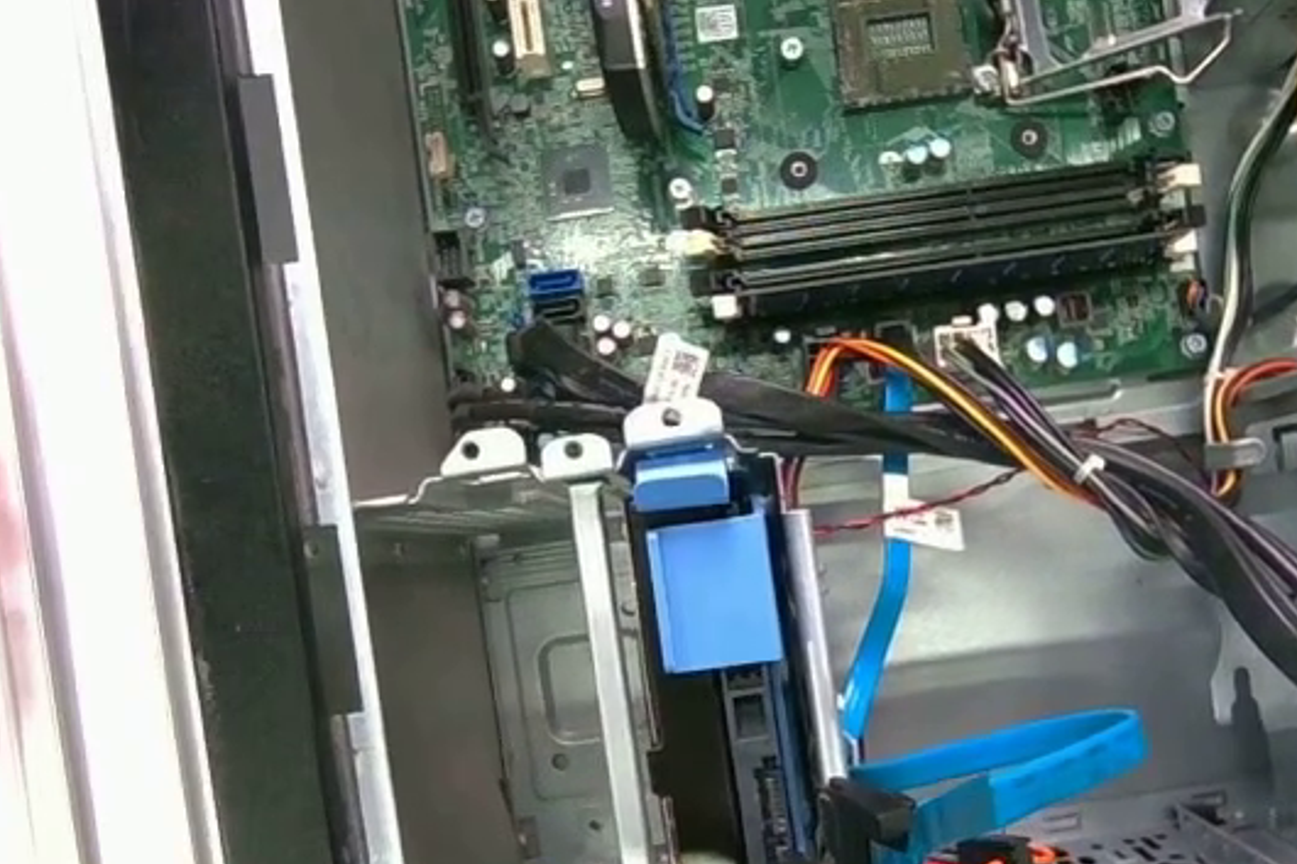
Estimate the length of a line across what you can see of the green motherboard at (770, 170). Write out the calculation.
Real size: about 23.2 cm
Edges: (424, 174), (1160, 167)
Size in the image = sqrt((1160 - 424)^2 + (174 - 167)^2) = 736 px
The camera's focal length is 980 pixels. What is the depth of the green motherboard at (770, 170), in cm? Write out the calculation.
Distance = focal length * real size / size in the image = 980 * 23.2 / 736 = 30.9 cm
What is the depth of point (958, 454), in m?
0.266
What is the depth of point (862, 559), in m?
0.328
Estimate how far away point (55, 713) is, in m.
0.334
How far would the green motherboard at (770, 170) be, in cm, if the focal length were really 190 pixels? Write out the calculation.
Distance = focal length * real size / size in the image = 190 * 23.2 / 736 = 6.0 cm
